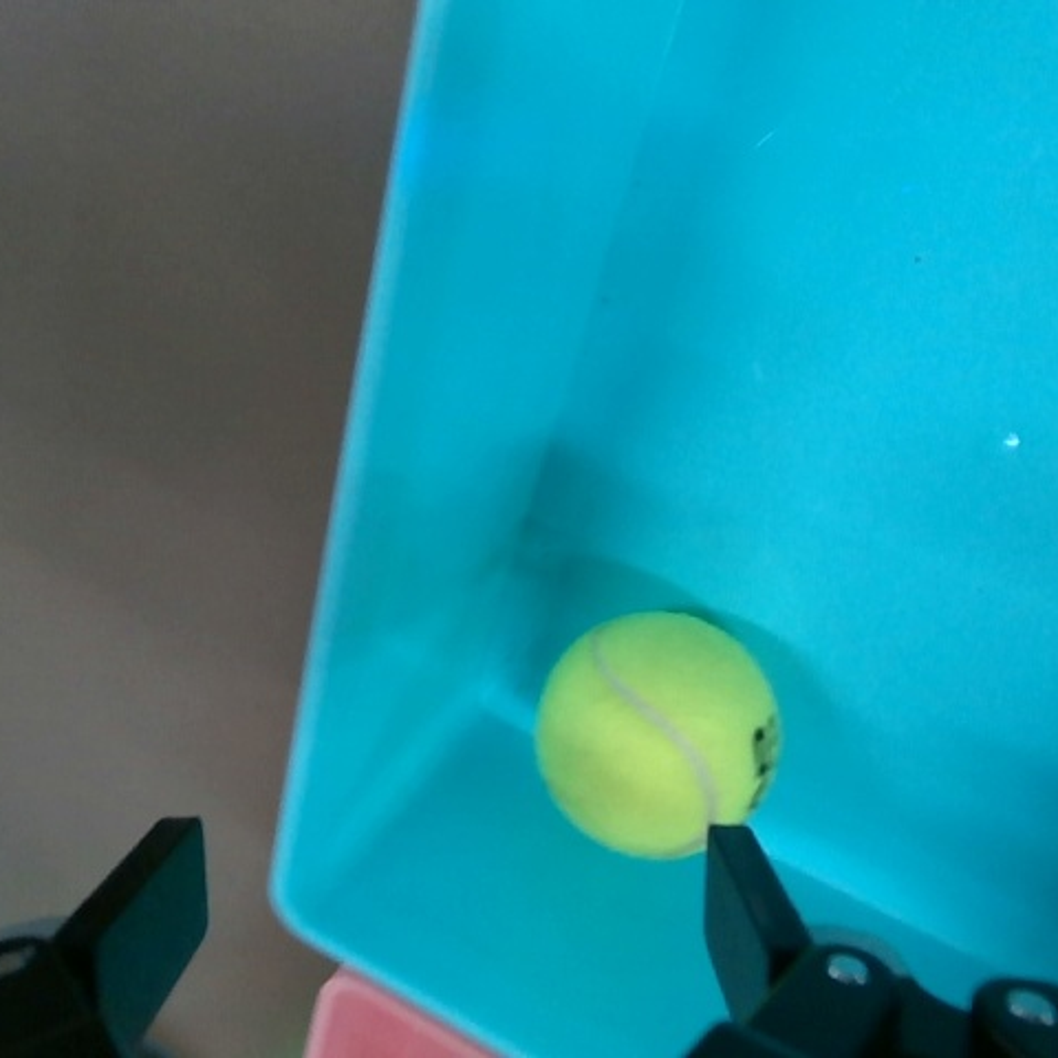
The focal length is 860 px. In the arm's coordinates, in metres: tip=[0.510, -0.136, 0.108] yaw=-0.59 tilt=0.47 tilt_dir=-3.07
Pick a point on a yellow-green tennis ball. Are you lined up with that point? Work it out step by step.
Yellow-green tennis ball: pixel (657, 710)
Spot straight below the gripper: (567, 675)
Offset right in the picture: about 0.026 m
Offset up in the picture: about 0.001 m
Picture right, in the arm's axes = (cos(yaw), sin(yaw)) = (cos(-0.59), sin(-0.59)) = (0.831, -0.556)
Picture up, in the arm's axes = (-sin(yaw), cos(yaw)) = (0.556, 0.831)
Move = offset right * picture right + offset up * picture up = 0.026 * (0.831, -0.556) + 0.001 * (0.556, 0.831) = (0.022, -0.014) m
Goal = tip + move = (0.510, -0.136) + (0.022, -0.014) = (0.532, -0.150) m
Distance to move = sqrt(0.022^2 + (-0.014)^2) = 0.026 m
Lined up (within 0.02 m)? 0.026 >= 0.02, so no
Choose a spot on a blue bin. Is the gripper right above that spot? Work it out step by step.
Blue bin: pixel (794, 320)
Spot straight below the gripper: (567, 675)
Offset right in the picture: about 0.043 m
Offset up in the picture: about 0.084 m
Picture right, in the arm's axes = (cos(yaw), sin(yaw)) = (cos(-0.59), sin(-0.59)) = (0.831, -0.556)
Picture up, in the arm's axes = (-sin(yaw), cos(yaw)) = (0.556, 0.831)
Move = offset right * picture right + offset up * picture up = 0.043 * (0.831, -0.556) + 0.084 * (0.556, 0.831) = (0.082, 0.046) m
Goal = tip + move = (0.510, -0.136) + (0.082, 0.046) = (0.592, -0.090) m
Distance to move = sqrt(0.082^2 + 0.046^2) = 0.094 m
Lined up (within 0.02 m)? 0.094 >= 0.02, so no
